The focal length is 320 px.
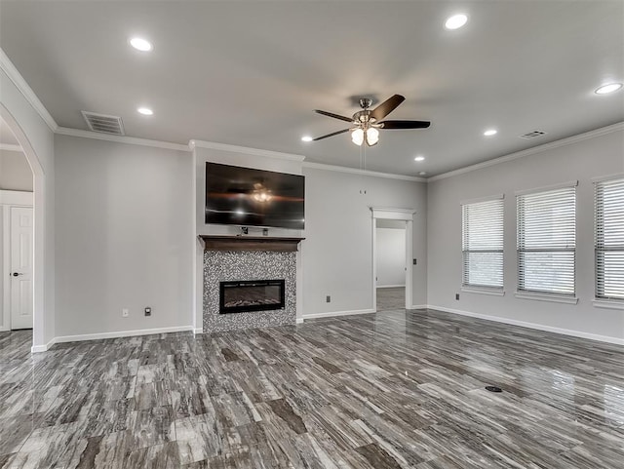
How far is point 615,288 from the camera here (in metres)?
4.52

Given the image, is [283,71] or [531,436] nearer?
[531,436]

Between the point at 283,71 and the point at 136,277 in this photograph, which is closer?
the point at 283,71

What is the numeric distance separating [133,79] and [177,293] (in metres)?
3.26

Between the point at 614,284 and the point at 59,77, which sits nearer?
the point at 59,77

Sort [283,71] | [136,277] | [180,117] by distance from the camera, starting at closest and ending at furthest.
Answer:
1. [283,71]
2. [180,117]
3. [136,277]

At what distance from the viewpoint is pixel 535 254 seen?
18.3 ft

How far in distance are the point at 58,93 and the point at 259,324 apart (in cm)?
416

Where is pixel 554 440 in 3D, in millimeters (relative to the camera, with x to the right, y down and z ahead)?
(1685, 1430, 2258)

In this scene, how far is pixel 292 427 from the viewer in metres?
2.42

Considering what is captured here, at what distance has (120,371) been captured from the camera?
352 cm

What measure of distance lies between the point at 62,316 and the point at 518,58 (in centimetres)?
633

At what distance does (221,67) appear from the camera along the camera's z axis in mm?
3080

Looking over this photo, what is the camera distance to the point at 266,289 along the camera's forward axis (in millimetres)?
5727

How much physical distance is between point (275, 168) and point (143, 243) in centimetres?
252

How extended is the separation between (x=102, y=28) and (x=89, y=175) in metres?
2.97

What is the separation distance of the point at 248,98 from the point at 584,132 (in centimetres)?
487

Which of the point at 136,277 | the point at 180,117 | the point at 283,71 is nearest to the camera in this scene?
the point at 283,71

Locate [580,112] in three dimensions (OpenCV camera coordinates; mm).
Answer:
(3383, -1535, 4090)

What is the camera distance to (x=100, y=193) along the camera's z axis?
16.1 feet

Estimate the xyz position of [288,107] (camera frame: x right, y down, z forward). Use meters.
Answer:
(-0.29, -1.54, 3.96)

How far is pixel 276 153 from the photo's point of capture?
19.1 feet

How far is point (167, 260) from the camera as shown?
525cm
